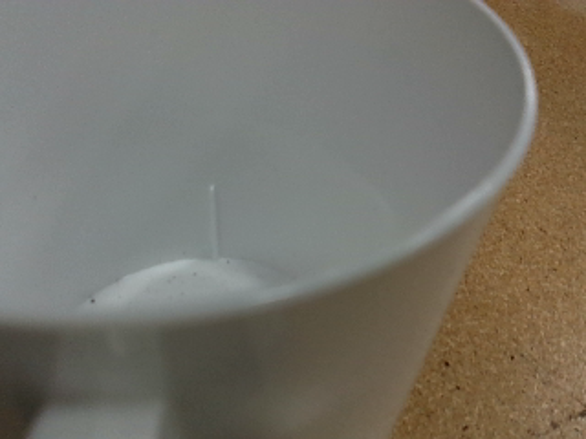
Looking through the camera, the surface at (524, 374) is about 8.7 inches away.
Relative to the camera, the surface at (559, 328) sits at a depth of 9.3 inches.
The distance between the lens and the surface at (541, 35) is 15.8 inches.
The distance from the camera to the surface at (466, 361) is 8.8 inches.
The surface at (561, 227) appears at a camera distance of 10.8 inches.
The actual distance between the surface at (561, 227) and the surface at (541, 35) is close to 7.4 inches.
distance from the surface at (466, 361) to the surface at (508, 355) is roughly 0.7 inches
